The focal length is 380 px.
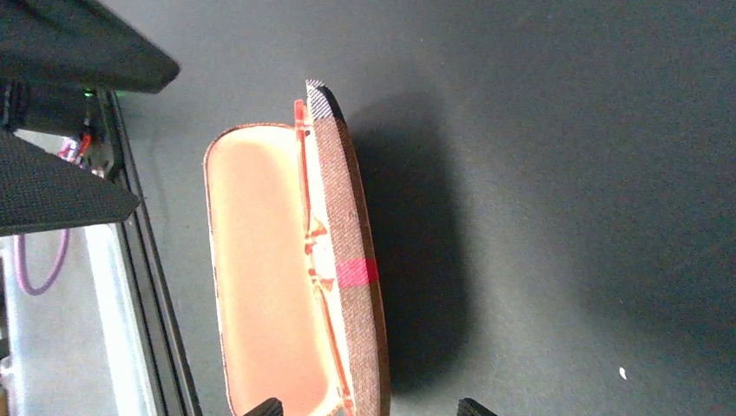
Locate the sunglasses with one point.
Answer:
(318, 253)

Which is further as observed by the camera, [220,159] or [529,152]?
[220,159]

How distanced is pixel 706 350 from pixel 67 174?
0.761 feet

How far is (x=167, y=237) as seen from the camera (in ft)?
1.055

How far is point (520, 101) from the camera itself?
0.160 meters

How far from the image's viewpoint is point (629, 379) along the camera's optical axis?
13.5 centimetres

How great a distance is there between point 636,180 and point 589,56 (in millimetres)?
51

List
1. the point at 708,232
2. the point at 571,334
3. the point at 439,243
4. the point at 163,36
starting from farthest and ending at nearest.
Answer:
the point at 163,36
the point at 439,243
the point at 571,334
the point at 708,232

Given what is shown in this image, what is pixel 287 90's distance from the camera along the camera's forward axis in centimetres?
24.2

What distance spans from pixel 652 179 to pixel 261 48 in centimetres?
23.5

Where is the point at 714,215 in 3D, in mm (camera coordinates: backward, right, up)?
(-124, 114, -3)

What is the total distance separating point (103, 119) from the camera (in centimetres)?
39.2

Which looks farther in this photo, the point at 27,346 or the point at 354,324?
the point at 27,346

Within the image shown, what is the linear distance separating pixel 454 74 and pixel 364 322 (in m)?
0.119

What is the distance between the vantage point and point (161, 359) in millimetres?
320

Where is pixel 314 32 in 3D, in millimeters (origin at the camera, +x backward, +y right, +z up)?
(-230, -31, 106)

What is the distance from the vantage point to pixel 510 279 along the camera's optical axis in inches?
6.30

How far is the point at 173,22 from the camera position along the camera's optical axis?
13.06 inches
